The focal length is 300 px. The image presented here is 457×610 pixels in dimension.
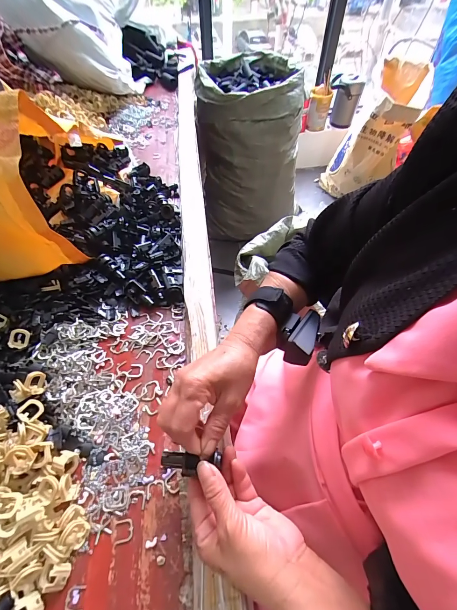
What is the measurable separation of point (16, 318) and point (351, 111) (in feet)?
5.904

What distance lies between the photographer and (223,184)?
47.39 inches

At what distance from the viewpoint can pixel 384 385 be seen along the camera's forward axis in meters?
0.188

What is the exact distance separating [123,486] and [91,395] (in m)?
0.115

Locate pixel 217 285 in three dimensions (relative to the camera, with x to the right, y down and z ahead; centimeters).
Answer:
(-4.8, -8.9, 136.9)

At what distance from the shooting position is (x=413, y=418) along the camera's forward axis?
0.173m

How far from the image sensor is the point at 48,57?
80.0 centimetres

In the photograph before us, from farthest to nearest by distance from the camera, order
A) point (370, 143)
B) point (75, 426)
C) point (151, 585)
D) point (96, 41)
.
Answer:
point (370, 143)
point (96, 41)
point (75, 426)
point (151, 585)

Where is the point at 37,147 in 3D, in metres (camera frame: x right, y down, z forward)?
(-0.429, -0.353, 0.673)

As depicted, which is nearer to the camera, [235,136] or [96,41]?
[96,41]

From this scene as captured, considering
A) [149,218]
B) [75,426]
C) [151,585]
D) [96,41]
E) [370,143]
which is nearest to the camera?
[151,585]

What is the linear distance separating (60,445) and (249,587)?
0.789 feet

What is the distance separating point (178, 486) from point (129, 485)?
5.3 cm

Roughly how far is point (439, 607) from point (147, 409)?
30.4 cm

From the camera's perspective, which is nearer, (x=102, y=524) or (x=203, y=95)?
(x=102, y=524)

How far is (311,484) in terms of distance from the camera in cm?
30.2

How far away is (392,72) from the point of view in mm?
1244

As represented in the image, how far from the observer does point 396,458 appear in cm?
17.3

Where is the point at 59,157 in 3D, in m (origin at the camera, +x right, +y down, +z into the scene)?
(-0.369, -0.321, 0.655)

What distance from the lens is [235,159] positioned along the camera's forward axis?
1096 mm

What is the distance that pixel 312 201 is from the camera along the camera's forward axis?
5.334 feet

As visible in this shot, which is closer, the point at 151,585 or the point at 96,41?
the point at 151,585
